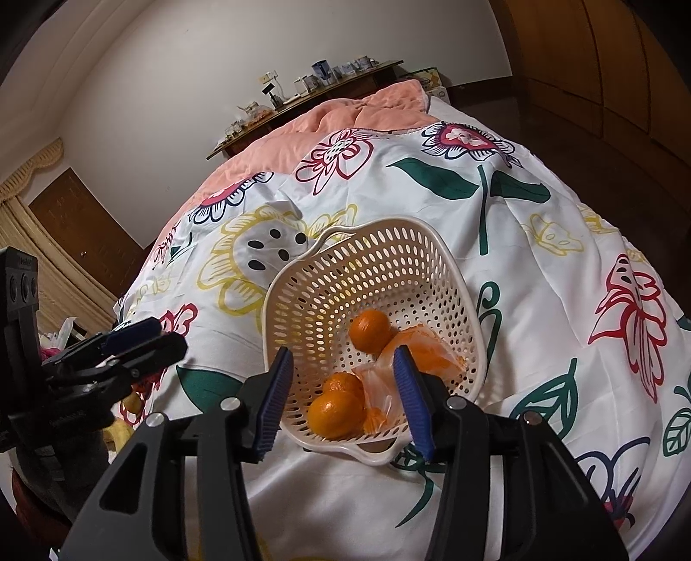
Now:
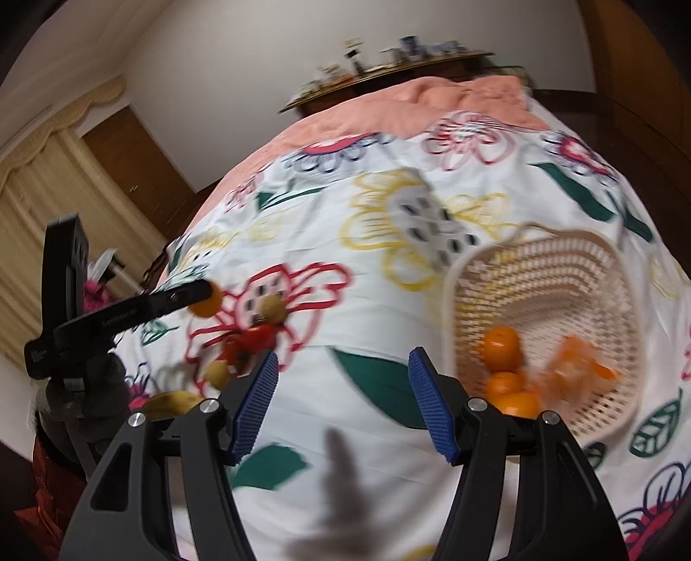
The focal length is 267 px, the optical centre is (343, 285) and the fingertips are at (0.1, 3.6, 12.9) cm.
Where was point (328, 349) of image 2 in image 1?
[177, 367]
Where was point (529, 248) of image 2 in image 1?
[335, 253]
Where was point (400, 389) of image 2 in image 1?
[214, 391]
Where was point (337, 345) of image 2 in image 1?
[179, 364]
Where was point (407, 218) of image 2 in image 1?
[250, 252]
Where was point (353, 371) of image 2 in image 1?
[185, 382]
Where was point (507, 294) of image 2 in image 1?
[339, 300]
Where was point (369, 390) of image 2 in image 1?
[191, 394]
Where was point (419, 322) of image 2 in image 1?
[238, 339]
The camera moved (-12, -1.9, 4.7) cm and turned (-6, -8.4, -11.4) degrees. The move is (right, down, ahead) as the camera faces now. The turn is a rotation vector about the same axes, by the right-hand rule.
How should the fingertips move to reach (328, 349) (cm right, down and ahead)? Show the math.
Same point in image 1: (177, 367)
Lens distortion: too large to triangulate
Depth by eye ~ 17.8 cm
Right of the camera = (x - centre x) * depth / focal length = (328 - 343) * 17.8 / 267 = -1.0 cm
Down from the camera = (y - centre y) * depth / focal length = (349 - 285) * 17.8 / 267 = 4.3 cm
Offset = (right, down, depth) - fingertips = (-1.0, 4.3, 17.8) - (0.1, 3.6, 12.9) = (-1.1, 0.7, 4.9) cm
Between the fingers? no
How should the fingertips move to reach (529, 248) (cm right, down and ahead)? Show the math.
Same point in image 1: (335, 253)
Lens distortion: too large to triangulate
Depth by eye ~ 18.3 cm
Right of the camera ~ 15.6 cm
Down from the camera ~ -3.1 cm
Offset = (right, down, depth) - fingertips = (15.6, -3.1, 18.3) - (0.1, 3.6, 12.9) = (15.5, -6.7, 5.4) cm
Between the fingers? no
